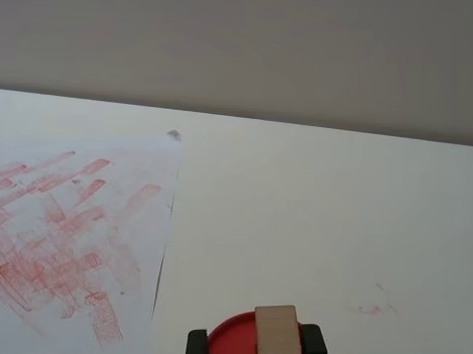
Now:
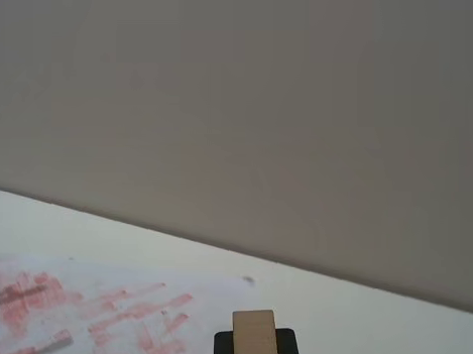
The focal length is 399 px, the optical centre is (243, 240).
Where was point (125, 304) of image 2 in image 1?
[26, 178]
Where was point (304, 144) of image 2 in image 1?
out of view
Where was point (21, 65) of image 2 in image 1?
out of view
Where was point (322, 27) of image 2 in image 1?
out of view
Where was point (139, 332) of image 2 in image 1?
[46, 205]
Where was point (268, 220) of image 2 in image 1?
[190, 61]
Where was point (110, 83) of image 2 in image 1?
out of view
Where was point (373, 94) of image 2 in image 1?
out of view
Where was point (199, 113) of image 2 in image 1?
out of view
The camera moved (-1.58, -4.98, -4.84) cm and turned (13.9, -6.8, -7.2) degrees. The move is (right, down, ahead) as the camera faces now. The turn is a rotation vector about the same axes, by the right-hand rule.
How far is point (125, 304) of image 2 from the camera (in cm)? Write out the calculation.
Match in image 1: (26, 178)
Lens distortion: small
Corrected for the turn = (26, 178) rotated by (-13.9, 6.8, 7.2) degrees = (89, 254)
Parallax in y = 254 - 304 = -50 px
Pixels from centre = 254 - 240 = 14 px
Depth = (focal length * move down - pixels from centre * move ahead) / parallax = (399 * (-4.98) - 14 * (-4.84)) / (-50) = (-1987.02 - (-67.76)) / (-50) = -1919.26 / (-50) = 38.4 cm
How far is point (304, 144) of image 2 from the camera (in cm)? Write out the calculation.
Match in image 1: out of view, so can't triangulate
Estimated depth ≈ 36.3 cm
